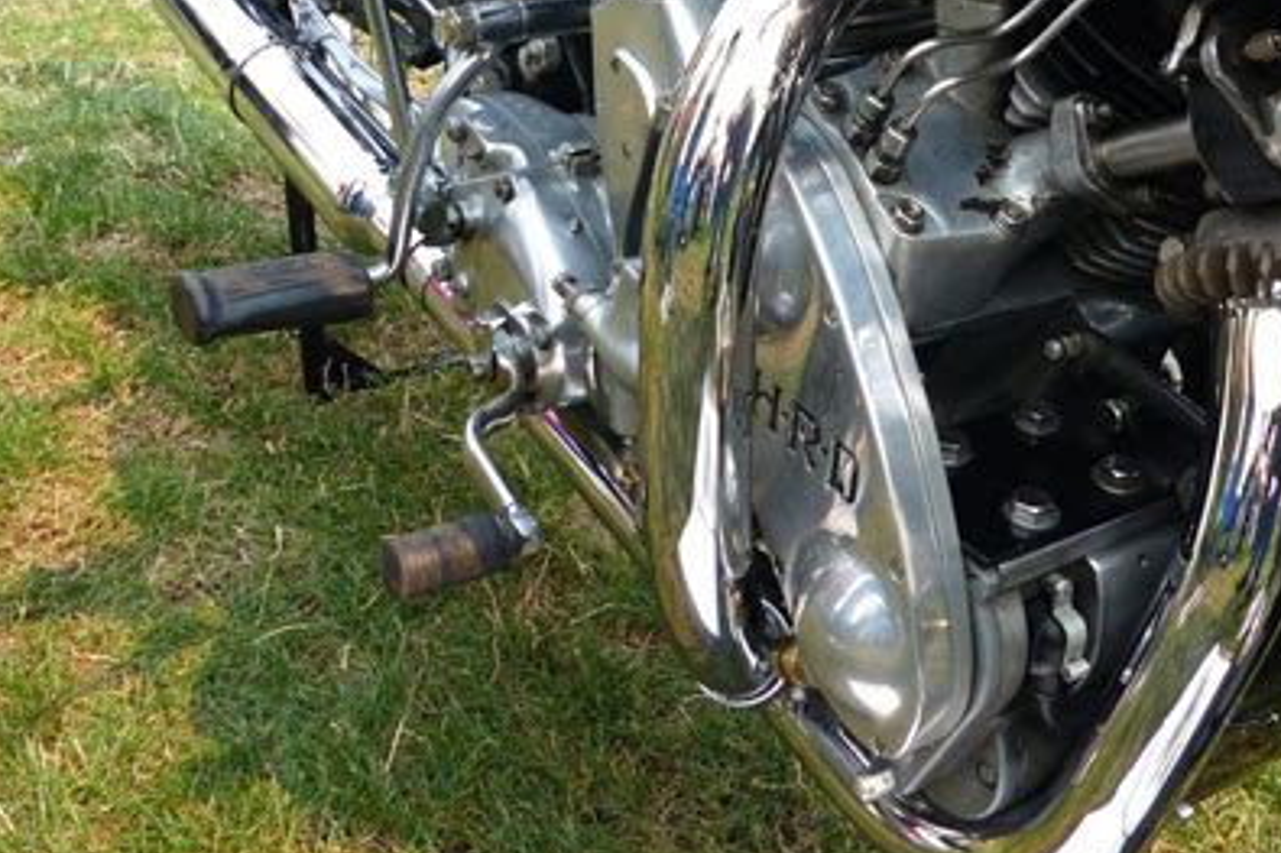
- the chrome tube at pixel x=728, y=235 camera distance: 1.196 metres
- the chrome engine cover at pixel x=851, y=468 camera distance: 1.222 metres
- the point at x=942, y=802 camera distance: 1.259 metres
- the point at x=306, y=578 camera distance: 1.726 metres
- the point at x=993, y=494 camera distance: 1.234 metres
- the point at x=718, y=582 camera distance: 1.259 metres
